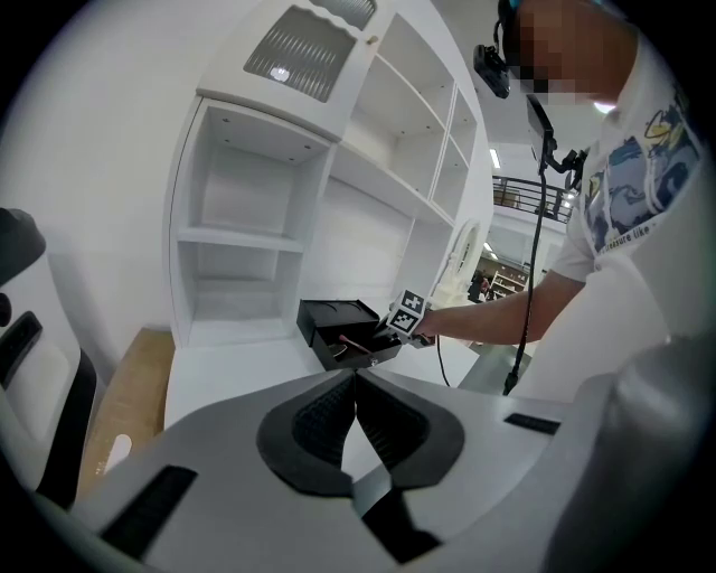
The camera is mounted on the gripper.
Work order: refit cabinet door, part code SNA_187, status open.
Q: Work out how far pixel (x=392, y=178) is from the camera's viewpoint.
A: 0.422 metres
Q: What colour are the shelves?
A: White
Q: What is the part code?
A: SNA_187
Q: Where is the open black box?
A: The open black box is on the white desk surface, next to the shelves.
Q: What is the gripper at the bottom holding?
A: Nothing
